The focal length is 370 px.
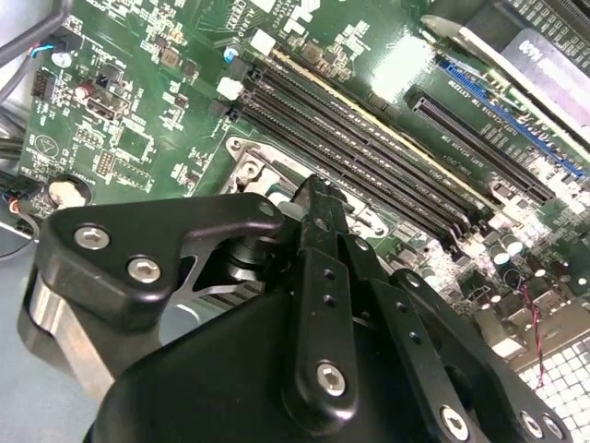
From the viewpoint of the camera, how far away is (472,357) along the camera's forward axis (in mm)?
92

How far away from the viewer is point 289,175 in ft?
0.624

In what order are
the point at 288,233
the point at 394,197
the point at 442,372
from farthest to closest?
the point at 394,197, the point at 288,233, the point at 442,372

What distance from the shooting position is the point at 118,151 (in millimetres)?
193

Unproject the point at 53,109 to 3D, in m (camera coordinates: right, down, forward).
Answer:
(-0.121, -0.055, 0.181)

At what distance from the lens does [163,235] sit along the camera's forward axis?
0.263ft

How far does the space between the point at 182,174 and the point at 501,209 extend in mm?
167

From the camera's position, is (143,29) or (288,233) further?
(143,29)

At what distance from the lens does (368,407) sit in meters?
0.068

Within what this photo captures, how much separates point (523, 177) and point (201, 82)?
0.526ft

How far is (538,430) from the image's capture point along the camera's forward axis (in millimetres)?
76

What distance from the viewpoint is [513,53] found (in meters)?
0.093

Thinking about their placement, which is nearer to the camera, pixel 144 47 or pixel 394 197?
pixel 144 47

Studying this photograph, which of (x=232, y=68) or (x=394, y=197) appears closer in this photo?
(x=232, y=68)

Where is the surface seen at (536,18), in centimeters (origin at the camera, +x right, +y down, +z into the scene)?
(9.9, -8.2, 14.7)

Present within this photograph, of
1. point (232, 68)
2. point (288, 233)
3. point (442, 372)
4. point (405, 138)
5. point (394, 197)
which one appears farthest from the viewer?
point (394, 197)

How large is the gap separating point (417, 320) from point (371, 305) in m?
0.012

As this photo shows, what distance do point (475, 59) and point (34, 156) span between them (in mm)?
215

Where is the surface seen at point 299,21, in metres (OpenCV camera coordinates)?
(0.002, -0.083, 0.153)

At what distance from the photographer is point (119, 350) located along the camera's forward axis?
0.065 metres

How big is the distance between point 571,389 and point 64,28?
30.5 cm

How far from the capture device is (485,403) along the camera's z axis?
0.276ft

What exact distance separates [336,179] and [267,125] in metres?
0.046
